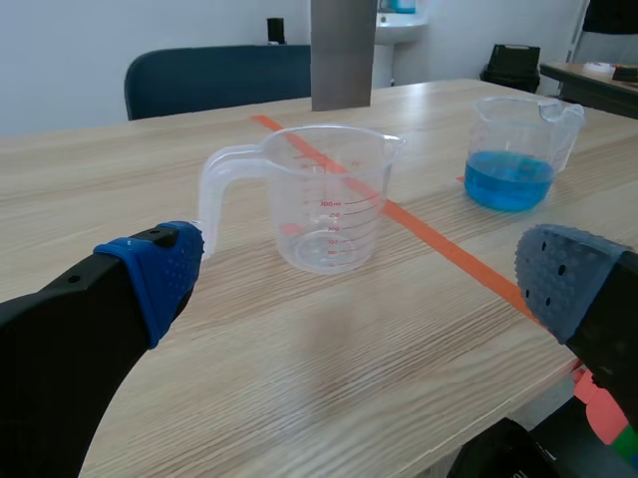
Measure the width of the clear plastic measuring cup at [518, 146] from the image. about 8.5 cm
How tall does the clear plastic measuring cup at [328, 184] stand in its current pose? about 8.6 cm
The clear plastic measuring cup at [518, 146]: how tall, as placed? about 8.6 cm
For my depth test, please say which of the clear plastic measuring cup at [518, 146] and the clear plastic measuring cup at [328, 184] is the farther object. the clear plastic measuring cup at [518, 146]
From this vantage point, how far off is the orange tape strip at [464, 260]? about 30.5 cm
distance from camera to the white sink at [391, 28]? about 220.0 cm
